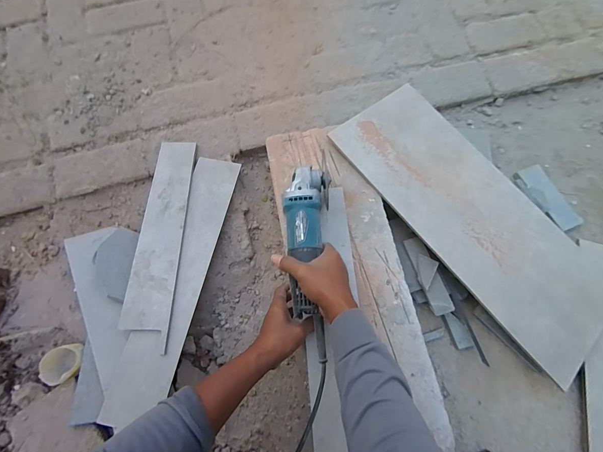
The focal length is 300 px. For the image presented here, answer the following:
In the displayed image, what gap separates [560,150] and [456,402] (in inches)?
25.21

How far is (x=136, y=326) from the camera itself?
0.54 m

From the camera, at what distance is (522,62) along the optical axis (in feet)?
2.56

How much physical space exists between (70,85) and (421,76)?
0.88 m

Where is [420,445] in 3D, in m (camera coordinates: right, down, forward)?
(0.107, 0.200, 0.287)

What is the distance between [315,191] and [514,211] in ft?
1.42

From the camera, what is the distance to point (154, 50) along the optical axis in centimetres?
74.3

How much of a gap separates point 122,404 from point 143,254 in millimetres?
255

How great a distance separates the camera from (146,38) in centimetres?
75.1

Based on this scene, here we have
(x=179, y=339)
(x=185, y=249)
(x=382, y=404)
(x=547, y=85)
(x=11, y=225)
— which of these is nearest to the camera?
(x=382, y=404)

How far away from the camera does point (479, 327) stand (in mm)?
607

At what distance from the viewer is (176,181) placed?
2.075ft

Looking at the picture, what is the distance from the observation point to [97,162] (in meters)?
0.66

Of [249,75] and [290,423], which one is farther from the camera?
[249,75]

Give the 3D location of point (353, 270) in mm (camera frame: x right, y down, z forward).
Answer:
(90, 77, 532)

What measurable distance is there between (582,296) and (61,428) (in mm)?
949

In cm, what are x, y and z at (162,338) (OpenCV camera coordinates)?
(-25.0, 20.0, 52.7)

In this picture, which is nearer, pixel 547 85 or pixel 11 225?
pixel 11 225

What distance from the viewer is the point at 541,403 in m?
0.57

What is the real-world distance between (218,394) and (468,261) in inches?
18.67

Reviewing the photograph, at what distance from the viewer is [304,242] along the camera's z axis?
1.534 feet

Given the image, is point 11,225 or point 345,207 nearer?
point 345,207

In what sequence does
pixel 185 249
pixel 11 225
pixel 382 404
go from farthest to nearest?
pixel 11 225 > pixel 185 249 > pixel 382 404
